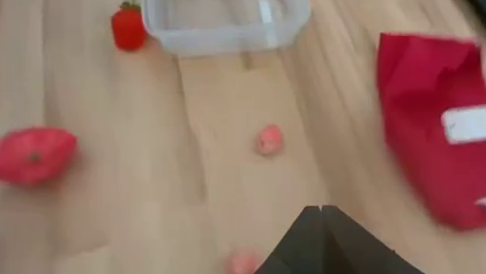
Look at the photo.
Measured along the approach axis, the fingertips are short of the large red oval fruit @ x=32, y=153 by 19.3 cm.
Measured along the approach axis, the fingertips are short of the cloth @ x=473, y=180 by 23.6 cm.
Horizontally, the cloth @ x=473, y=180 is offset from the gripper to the right.
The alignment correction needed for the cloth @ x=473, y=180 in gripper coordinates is 17.1 cm right and 9.6 cm down.
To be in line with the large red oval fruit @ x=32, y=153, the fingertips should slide 22.3 cm left.
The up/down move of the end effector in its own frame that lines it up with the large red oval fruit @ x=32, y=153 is 5.2 cm down.
